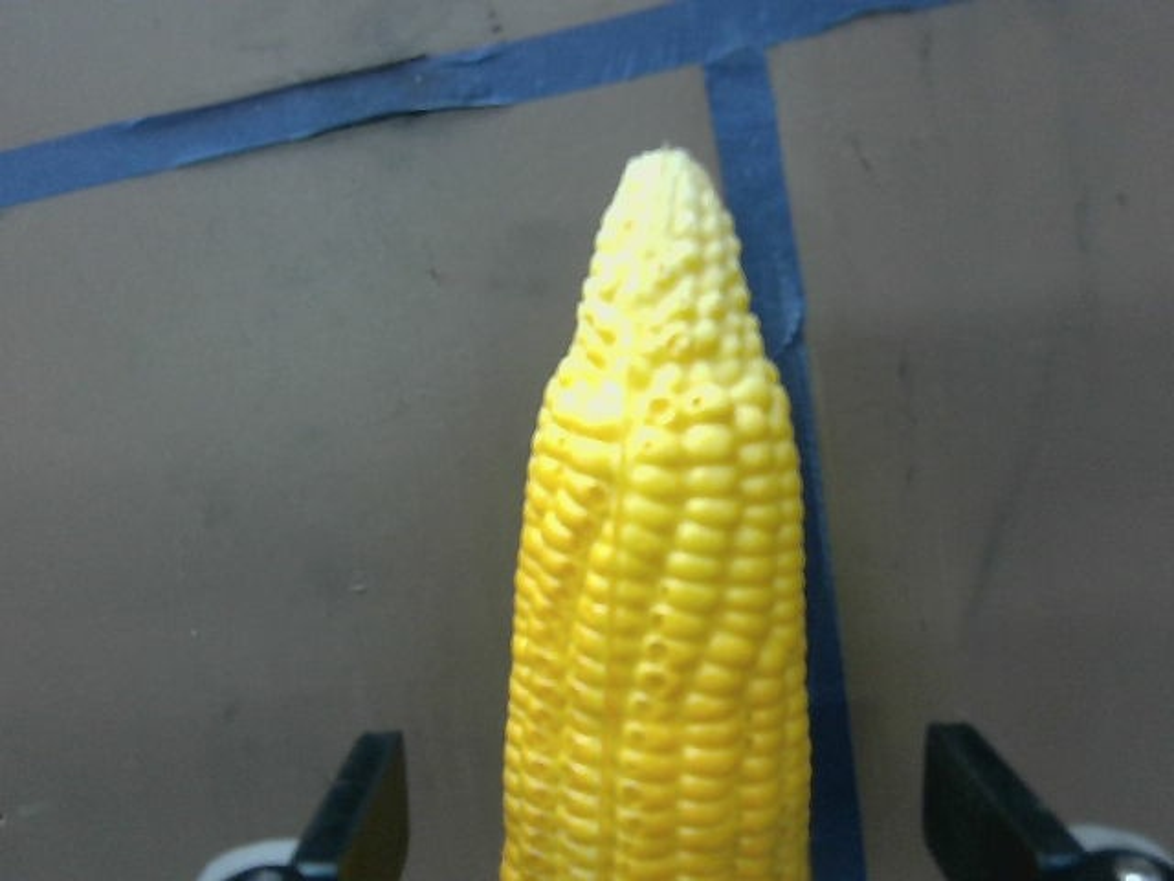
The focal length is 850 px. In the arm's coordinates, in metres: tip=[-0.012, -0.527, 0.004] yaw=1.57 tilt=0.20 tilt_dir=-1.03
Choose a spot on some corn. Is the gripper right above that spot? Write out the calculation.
Corn: pixel (657, 751)
Spot straight below the gripper: (659, 736)
Offset right in the image ≈ 0.003 m
Offset up in the image ≈ 0.024 m
Image right, in the arm's axes = (cos(yaw), sin(yaw)) = (cos(1.57), sin(1.57)) = (0.001, 1.000)
Image up, in the arm's axes = (-sin(yaw), cos(yaw)) = (-1.000, 0.001)
Move = offset right × image right + offset up × image up = 0.003 × (0.001, 1.000) + 0.024 × (-1.000, 0.001) = (-0.024, 0.003) m
Target = tip + move = (-0.012, -0.527) + (-0.024, 0.003) = (-0.036, -0.524) m
Distance to move = √((-0.024)² + 0.003²) = 0.024 m
Lined up (within 0.02 m)? 0.024 ≥ 0.02, so no
